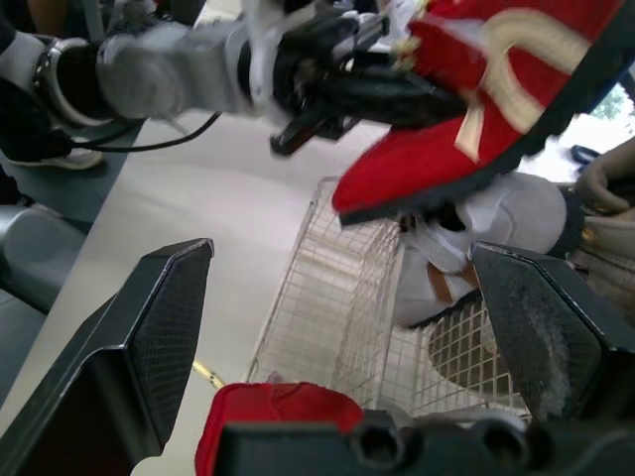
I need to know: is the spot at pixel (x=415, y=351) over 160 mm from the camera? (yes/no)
yes
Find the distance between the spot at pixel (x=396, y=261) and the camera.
Depth: 230 mm.
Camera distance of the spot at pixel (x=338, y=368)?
I'd estimate 306 mm.
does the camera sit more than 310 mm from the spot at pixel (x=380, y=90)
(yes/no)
no
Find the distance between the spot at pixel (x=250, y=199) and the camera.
I'd say 376 mm.
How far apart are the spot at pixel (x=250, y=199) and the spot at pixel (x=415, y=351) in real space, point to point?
They're about 205 mm apart.
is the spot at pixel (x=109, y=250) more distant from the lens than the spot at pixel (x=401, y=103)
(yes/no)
yes
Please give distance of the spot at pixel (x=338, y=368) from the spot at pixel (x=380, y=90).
My estimate is 212 mm.
